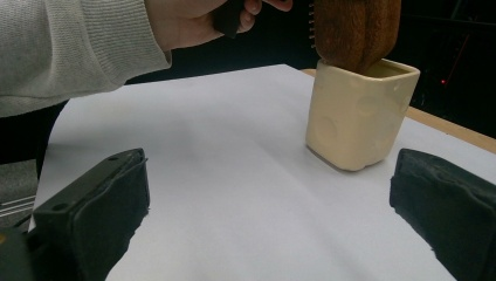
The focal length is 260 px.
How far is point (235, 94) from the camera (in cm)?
47.3
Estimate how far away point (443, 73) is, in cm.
163.7
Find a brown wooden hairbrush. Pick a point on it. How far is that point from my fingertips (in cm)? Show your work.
Where the fingertips would meet: at (267, 155), depth ≈ 11.2 cm
Brown wooden hairbrush: at (356, 24), depth ≈ 23.2 cm
Ahead = object depth - fingertip depth = 23.2 - 11.2 = 12.0 cm
Right of the fingertips ≈ 9.1 cm
Down from the fingertips ≈ -11.3 cm
Distance = sqrt(ahead^2 + right^2 + down^2) = sqrt(12.0^2 + 9.1^2 + (-11.3)^2) = 18.8 cm
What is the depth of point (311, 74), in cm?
62.3
